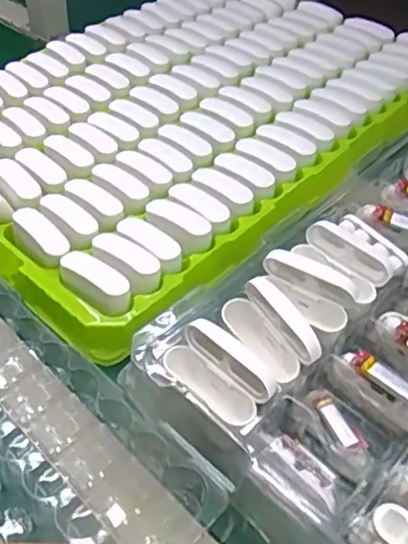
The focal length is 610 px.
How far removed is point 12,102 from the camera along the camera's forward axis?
63.1 centimetres

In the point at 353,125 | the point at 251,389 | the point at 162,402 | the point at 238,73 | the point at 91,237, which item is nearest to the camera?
the point at 251,389

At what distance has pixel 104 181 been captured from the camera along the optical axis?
0.54 metres

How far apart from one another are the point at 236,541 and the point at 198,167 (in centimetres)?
30.9

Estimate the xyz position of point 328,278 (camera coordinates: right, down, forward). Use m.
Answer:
(0.082, 0.004, 0.414)

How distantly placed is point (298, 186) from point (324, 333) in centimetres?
19.3

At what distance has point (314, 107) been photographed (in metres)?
0.63

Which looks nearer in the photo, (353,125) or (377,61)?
(353,125)

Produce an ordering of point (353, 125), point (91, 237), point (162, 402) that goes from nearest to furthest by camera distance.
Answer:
1. point (162, 402)
2. point (91, 237)
3. point (353, 125)

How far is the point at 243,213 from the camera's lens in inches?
20.57

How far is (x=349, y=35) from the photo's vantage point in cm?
73.9

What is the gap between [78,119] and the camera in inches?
23.89

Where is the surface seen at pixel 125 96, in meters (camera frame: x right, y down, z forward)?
(-0.085, -0.189, 0.638)

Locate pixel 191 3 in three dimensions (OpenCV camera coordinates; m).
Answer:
(-0.016, -0.359, 0.786)

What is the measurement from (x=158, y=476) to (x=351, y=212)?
25.3 cm

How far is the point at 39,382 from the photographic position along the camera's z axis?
0.42 m

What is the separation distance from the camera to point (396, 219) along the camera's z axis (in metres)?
0.48

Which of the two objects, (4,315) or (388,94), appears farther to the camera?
(388,94)

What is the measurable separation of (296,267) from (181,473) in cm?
15.3

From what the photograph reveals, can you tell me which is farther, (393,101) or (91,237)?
(393,101)

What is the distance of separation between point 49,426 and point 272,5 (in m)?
0.64

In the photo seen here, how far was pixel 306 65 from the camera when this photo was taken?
2.232ft
